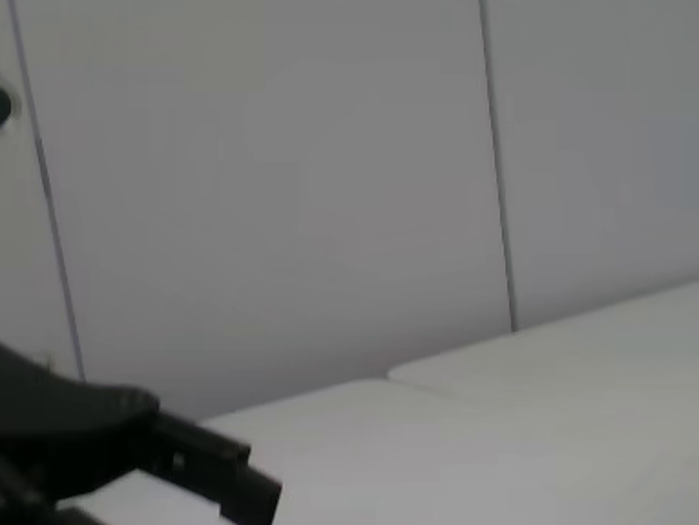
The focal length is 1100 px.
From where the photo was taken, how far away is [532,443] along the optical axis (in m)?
0.69

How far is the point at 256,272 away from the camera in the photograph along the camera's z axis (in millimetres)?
1004

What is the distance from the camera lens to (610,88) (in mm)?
1159

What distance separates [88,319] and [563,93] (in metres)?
0.53

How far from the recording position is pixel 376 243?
1.06 metres

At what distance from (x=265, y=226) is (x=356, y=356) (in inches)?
6.17

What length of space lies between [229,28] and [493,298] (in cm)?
38.1

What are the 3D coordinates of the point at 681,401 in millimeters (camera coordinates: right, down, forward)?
(225, 95, 740)

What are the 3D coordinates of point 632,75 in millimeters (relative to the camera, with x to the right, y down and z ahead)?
(299, -198, 1168)

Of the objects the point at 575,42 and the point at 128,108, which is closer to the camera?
the point at 128,108

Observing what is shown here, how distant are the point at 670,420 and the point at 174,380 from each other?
449 mm

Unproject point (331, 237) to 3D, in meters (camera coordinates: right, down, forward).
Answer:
(-0.017, -0.023, 1.035)

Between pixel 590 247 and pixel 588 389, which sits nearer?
pixel 588 389

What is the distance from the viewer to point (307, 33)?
1.00m

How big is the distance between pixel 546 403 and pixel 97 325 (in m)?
0.39

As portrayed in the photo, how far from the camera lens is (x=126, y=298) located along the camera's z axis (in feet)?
3.11

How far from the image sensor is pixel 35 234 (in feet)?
2.98

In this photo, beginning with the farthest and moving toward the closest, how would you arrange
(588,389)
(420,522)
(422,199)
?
(422,199)
(588,389)
(420,522)

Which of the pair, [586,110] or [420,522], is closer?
[420,522]

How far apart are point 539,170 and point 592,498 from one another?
60.4 centimetres

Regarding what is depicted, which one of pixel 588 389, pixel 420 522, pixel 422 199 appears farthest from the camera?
pixel 422 199

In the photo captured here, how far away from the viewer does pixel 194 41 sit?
95.5 centimetres

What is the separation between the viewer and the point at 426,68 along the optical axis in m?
1.06
